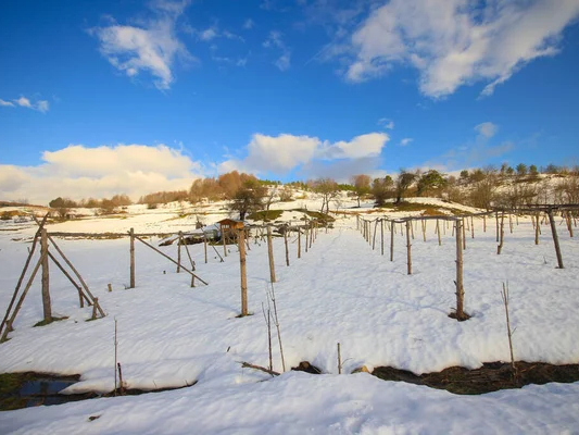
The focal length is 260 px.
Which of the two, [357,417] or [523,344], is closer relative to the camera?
[357,417]

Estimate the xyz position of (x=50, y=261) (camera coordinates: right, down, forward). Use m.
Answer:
(-26.72, 4.97, 29.35)

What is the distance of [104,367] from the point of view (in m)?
6.41

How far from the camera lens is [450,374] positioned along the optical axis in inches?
205

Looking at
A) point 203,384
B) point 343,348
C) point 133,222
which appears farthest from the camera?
point 133,222

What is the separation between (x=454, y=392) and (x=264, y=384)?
350 centimetres

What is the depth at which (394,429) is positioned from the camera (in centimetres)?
328

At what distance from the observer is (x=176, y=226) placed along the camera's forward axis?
162 feet

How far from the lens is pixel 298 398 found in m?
4.02

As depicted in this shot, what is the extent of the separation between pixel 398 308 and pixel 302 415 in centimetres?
559

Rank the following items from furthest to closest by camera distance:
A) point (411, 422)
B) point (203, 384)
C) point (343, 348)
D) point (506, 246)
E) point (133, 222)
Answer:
point (133, 222) → point (506, 246) → point (343, 348) → point (203, 384) → point (411, 422)

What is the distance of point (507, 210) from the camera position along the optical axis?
1418 centimetres

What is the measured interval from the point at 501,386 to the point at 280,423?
4.27 meters

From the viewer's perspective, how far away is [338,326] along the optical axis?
7.14 meters

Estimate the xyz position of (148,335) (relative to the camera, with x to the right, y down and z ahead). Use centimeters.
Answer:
(-419, 352, 772)

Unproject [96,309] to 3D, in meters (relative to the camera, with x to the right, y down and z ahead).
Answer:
(-7.49, 3.58, 10.13)

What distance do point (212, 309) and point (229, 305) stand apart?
2.10ft

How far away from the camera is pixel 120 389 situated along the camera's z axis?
17.6 ft

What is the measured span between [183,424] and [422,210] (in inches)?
2193

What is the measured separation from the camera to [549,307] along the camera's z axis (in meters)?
7.25

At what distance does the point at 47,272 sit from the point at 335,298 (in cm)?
1038

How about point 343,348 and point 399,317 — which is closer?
point 343,348

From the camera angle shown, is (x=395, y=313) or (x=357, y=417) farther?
(x=395, y=313)
